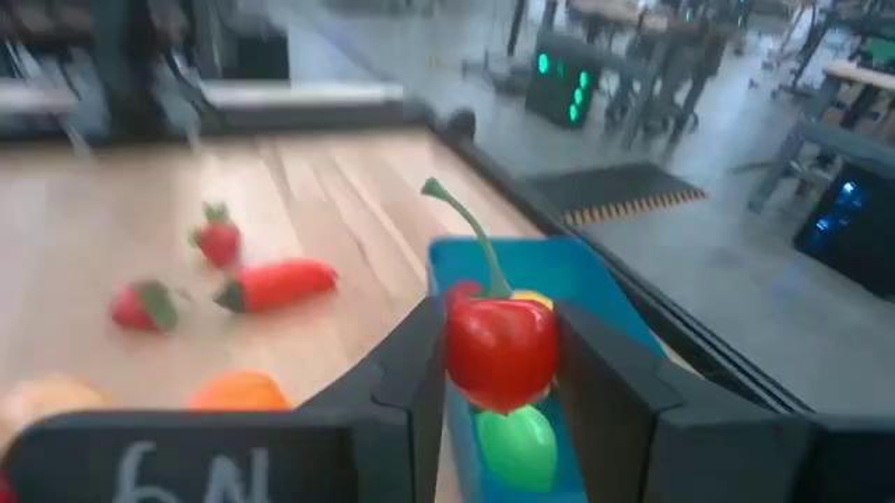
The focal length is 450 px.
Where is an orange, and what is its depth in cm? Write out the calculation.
Location: (244, 390)
Edge pixels: (200, 390), (281, 390)
Apparent size = 281 - 200 = 81 px
Physical size: about 4.2 cm
Distance = focal length * physical size / apparent size = 450 * 4.2 / 81 = 23.3 cm
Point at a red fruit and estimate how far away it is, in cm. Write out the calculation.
Location: (216, 236)
Edge pixels: (200, 248), (231, 222)
Apparent size = sqrt((231 - 200)^2 + (248 - 222)^2) = 40 px
Physical size: about 3.1 cm
Distance = focal length * physical size / apparent size = 450 * 3.1 / 40 = 34.9 cm
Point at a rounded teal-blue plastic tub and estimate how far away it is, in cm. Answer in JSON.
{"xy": [551, 266], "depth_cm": 35.2}
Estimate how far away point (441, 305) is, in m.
0.098
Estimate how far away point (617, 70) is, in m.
3.176
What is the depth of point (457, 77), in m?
3.955
